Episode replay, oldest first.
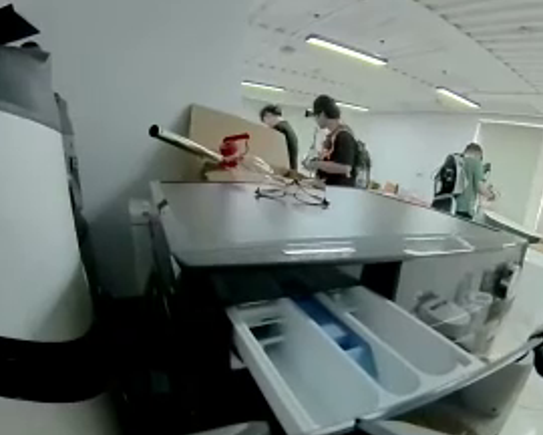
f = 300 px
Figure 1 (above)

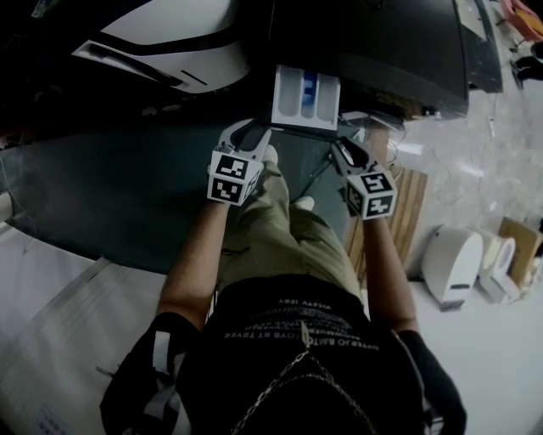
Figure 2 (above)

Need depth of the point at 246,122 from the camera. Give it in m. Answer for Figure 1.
About 1.69 m
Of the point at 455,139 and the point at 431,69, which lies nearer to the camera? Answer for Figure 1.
The point at 431,69
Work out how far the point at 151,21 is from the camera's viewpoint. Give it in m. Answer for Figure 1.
About 1.36 m
